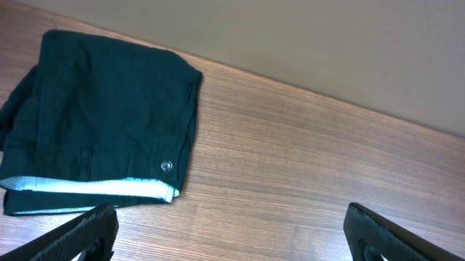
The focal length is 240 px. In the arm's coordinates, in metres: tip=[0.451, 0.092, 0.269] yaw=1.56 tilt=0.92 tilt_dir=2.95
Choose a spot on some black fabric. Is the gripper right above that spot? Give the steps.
Black fabric: pixel (99, 111)
Spot straight below the gripper: (187, 234)
Gap right in the picture: about -0.145 m
Gap up in the picture: about 0.160 m
Picture right, in the arm's axes = (cos(yaw), sin(yaw)) = (cos(1.56), sin(1.56)) = (0.011, 1.000)
Picture up, in the arm's axes = (-sin(yaw), cos(yaw)) = (-1.000, 0.011)
Move = gap right * picture right + gap up * picture up = -0.145 * (0.011, 1.000) + 0.160 * (-1.000, 0.011) = (-0.162, -0.143) m
Target = tip + move = (0.451, 0.092) + (-0.162, -0.143) = (0.289, -0.051) m
Distance to move = sqrt((-0.162)^2 + (-0.143)^2) = 0.216 m
Lined up (within 0.02 m)? 0.216 >= 0.02, so no
